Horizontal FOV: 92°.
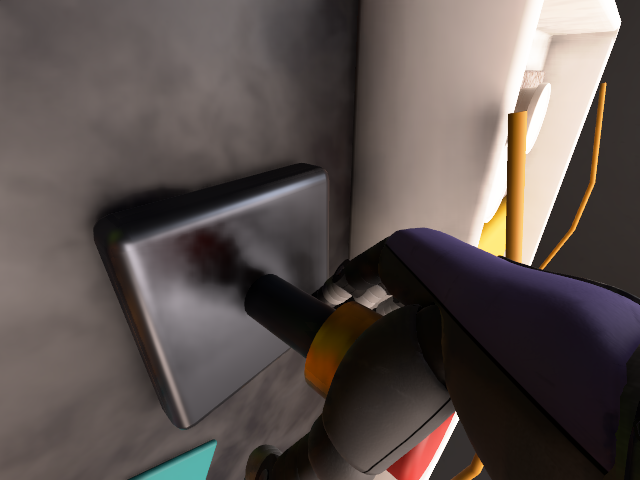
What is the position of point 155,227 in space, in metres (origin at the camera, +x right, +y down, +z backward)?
(-0.062, -0.005, -0.115)

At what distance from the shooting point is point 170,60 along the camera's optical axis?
4.91 inches

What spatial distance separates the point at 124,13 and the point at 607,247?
2389mm

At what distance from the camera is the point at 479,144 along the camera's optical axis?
17.0cm

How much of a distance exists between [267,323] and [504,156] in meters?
0.31

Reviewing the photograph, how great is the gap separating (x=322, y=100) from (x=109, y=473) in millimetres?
243

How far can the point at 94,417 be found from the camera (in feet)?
0.48

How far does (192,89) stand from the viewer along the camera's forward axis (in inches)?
5.29

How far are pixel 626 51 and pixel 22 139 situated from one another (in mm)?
2230

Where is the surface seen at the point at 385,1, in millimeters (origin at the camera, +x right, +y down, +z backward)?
(38, -137, -176)

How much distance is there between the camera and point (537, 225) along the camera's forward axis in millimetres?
659

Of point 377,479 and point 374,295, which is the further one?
point 377,479

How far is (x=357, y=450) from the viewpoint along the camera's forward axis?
0.266ft

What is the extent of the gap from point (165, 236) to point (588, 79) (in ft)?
2.36

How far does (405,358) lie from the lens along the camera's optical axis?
2.97 inches

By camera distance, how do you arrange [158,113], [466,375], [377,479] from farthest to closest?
[377,479] > [158,113] > [466,375]

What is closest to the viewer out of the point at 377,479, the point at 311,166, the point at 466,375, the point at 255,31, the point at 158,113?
the point at 466,375

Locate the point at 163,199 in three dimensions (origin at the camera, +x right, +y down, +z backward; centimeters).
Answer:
(-6.9, -1.8, -13.5)

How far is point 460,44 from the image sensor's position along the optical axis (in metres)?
0.16

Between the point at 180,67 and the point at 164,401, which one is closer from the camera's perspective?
the point at 180,67

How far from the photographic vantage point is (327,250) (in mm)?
202

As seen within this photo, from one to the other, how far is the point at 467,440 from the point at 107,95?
1.70 m
